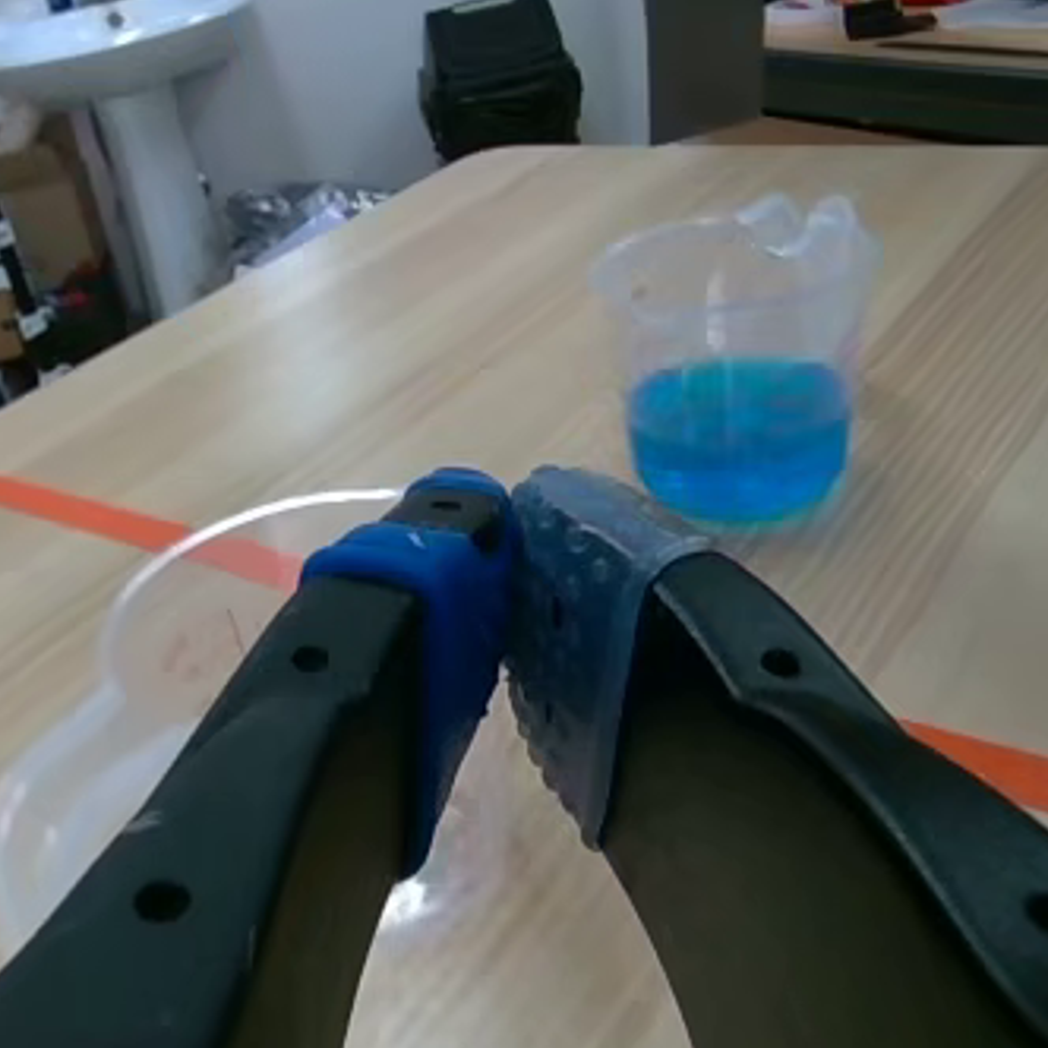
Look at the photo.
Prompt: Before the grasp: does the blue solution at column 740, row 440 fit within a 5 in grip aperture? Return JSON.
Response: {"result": true}

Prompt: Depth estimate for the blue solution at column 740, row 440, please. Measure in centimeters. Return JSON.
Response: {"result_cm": 40.7}

